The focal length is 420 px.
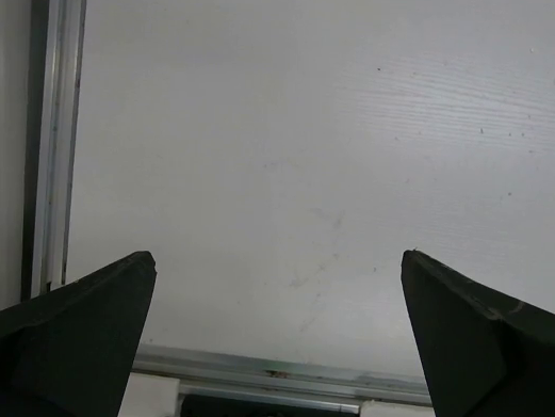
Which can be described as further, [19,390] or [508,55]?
[508,55]

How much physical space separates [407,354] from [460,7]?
0.366 m

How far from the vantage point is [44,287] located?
489 millimetres

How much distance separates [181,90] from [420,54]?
24.4 centimetres

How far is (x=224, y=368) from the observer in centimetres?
45.7

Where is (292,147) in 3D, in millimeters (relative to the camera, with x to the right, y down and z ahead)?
(16, -62, 430)

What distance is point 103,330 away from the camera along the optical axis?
0.362 ft

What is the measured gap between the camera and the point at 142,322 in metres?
0.138

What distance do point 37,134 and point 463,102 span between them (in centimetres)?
46.4

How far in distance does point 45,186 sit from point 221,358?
277mm

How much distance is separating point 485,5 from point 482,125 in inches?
4.65

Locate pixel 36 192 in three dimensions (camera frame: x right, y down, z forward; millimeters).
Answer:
(-276, -18, 483)

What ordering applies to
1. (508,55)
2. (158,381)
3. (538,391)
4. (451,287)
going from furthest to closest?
(158,381) → (508,55) → (451,287) → (538,391)

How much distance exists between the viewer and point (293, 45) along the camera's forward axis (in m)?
0.419

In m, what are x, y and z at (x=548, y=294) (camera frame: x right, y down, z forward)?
(0.296, 0.094, 0.441)

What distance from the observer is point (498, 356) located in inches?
3.03

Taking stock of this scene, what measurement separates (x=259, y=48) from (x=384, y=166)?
0.174m

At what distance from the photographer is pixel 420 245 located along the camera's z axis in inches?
17.26

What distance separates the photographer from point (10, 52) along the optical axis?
0.452 m

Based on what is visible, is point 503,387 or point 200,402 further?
point 200,402

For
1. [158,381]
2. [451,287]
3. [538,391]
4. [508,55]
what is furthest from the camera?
[158,381]

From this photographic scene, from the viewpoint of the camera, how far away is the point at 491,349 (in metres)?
0.079

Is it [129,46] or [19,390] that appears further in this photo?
[129,46]
